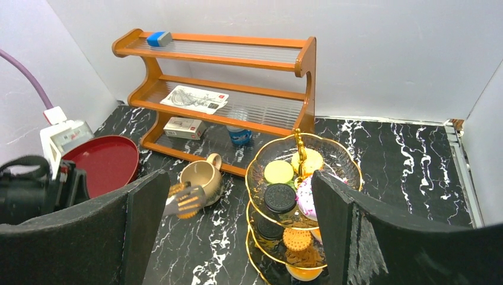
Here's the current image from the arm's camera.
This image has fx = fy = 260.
Operator: Which side of the tan mug would I tap, left or right as seen in the image, to move it closer to the green macaron?
Robot: left
Operator: If this camera image were flipped horizontally twice, which side of the green macaron would the tan mug be on: left or right?
Robot: left
